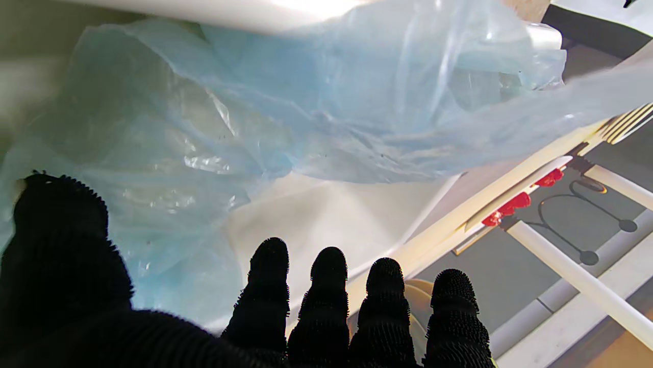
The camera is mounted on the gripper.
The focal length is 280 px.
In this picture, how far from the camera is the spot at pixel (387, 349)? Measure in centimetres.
9.1 centimetres
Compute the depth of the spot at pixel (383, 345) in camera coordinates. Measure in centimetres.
9.2 centimetres
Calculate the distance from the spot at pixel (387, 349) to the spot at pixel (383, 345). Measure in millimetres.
2 millimetres
